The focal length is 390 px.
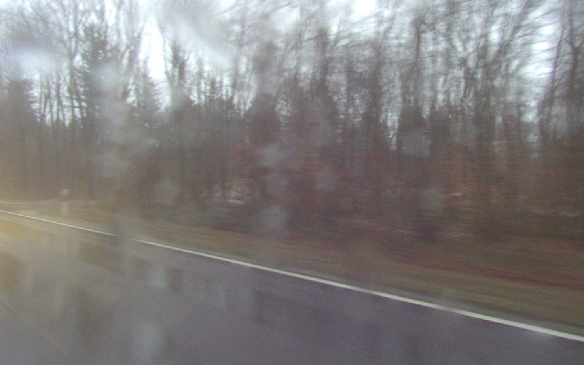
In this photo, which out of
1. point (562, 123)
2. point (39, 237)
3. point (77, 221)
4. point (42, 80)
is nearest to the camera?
point (39, 237)

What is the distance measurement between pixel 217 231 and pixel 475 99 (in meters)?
10.0

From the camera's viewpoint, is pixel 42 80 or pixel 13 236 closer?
pixel 13 236

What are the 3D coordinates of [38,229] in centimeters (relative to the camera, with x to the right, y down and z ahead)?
(-769, 138, 1220)

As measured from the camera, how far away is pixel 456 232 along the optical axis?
15539 mm

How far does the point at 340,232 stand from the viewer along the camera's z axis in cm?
1526

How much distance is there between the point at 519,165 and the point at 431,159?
4.43 m

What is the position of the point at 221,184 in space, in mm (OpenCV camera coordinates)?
(-9523, 197, 53874)

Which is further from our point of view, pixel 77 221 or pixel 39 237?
pixel 77 221

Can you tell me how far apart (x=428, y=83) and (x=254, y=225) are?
7.89 m

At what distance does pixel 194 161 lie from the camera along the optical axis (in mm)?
36742

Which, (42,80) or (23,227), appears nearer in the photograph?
(23,227)

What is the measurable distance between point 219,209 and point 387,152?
9980mm

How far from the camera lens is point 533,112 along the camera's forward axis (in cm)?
1387

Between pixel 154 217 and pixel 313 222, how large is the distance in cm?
751

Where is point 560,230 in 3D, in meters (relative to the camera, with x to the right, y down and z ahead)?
(9.46, 1.65, 13.83)

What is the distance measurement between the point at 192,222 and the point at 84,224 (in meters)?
4.38

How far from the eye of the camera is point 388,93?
11699 mm

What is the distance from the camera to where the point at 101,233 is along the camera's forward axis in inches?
441

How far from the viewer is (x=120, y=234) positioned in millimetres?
11516

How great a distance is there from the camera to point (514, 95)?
13582 mm

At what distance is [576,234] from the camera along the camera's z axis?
14655 mm

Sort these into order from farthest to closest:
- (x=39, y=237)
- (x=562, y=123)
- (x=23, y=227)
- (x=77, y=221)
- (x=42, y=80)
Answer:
1. (x=42, y=80)
2. (x=77, y=221)
3. (x=562, y=123)
4. (x=23, y=227)
5. (x=39, y=237)
